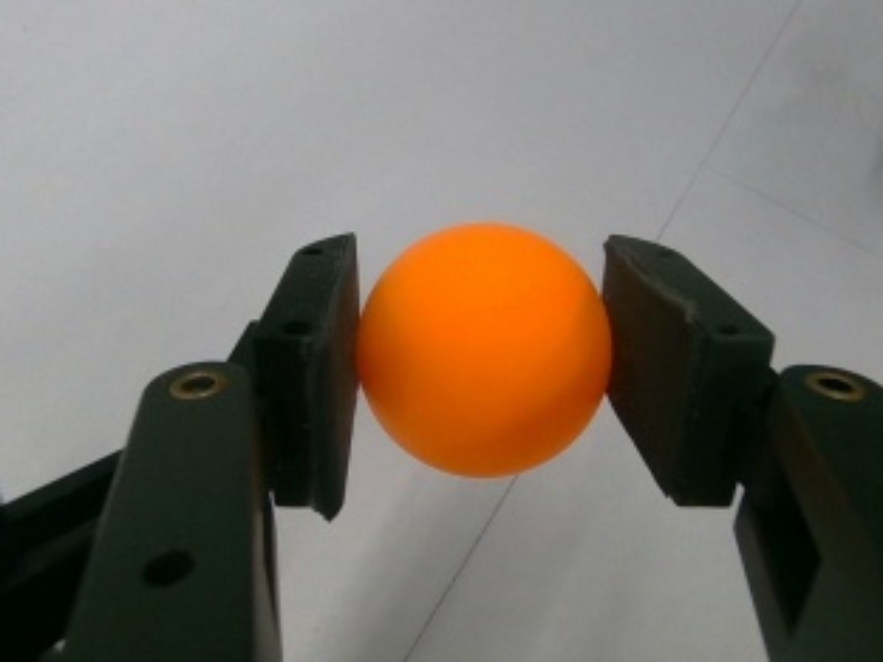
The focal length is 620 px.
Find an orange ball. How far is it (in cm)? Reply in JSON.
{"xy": [485, 340], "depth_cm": 9.6}
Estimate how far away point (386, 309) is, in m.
0.10
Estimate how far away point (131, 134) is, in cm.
21.8
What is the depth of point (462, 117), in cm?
23.9
